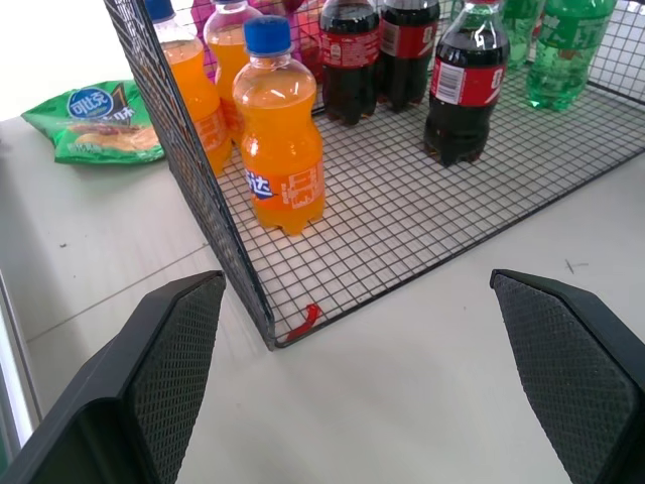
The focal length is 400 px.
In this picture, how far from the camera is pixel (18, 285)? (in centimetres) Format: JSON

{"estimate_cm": 31.3}

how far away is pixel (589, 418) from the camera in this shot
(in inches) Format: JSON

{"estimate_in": 2.6}

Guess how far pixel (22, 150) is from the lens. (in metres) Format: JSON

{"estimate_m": 0.456}

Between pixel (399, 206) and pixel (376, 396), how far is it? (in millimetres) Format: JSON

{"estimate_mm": 173}

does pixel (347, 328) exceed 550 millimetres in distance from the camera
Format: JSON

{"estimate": false}

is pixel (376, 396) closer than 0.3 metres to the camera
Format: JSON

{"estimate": true}

